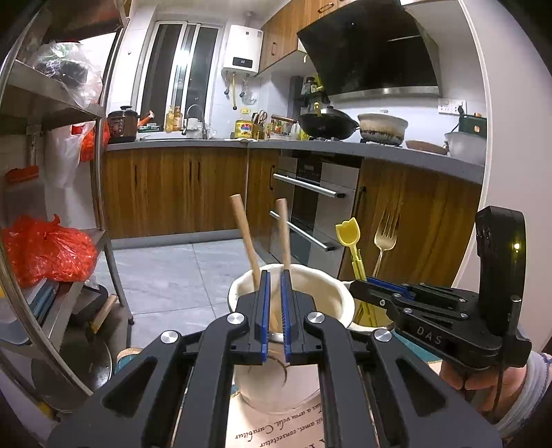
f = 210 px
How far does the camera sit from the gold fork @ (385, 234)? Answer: Looks like 0.2 m.
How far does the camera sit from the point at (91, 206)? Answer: Looks like 1.1 m.
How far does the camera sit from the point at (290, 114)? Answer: Looks like 1.8 m.
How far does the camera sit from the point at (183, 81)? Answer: Looks like 1.6 m.
